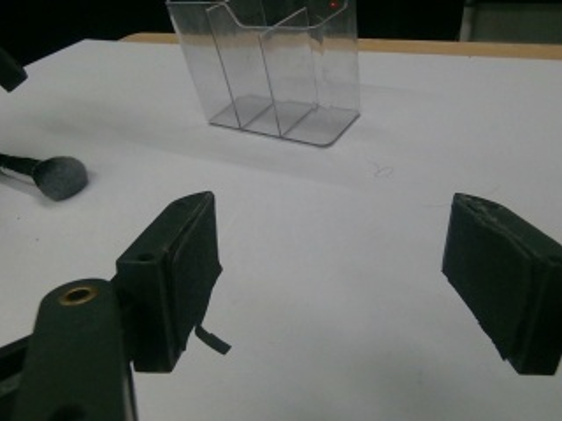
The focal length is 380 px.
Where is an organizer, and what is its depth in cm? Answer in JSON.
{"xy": [269, 48], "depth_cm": 24.8}
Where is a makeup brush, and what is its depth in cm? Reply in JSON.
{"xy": [57, 174], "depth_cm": 27.7}
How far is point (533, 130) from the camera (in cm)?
26.2
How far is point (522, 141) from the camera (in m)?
0.255
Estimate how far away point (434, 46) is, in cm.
45.5
